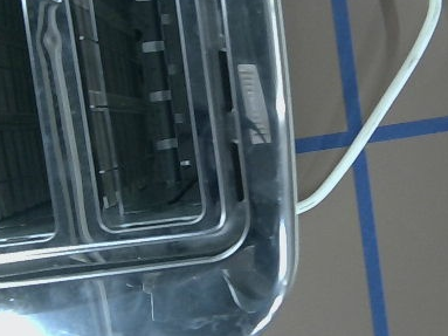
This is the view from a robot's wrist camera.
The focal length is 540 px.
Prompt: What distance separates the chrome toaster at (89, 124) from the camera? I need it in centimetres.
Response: Roughly 19.8 centimetres

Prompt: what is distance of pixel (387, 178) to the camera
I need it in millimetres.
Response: Roughly 372 millimetres

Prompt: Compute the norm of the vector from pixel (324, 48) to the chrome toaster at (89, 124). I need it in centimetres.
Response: Roughly 21.5 centimetres

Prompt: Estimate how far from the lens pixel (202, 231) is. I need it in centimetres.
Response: Roughly 19.4 centimetres

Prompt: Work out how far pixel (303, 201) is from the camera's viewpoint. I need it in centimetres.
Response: Roughly 37.0 centimetres

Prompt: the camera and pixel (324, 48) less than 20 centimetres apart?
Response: No

